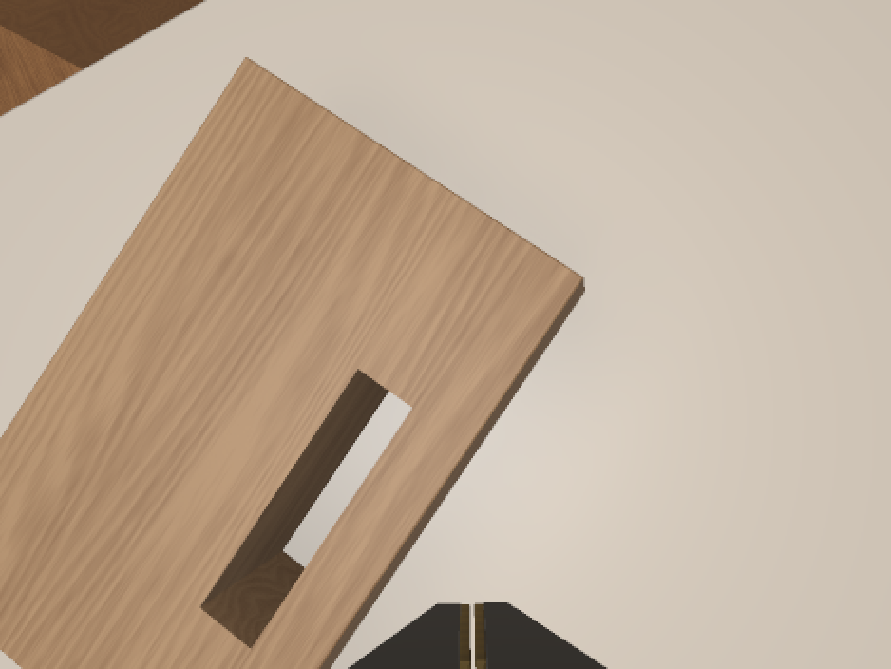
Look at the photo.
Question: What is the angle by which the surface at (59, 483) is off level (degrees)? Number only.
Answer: 0

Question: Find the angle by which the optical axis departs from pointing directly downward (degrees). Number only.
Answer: 11

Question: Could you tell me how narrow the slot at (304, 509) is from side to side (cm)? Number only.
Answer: 2.0

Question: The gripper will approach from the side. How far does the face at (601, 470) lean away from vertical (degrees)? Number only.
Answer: 90

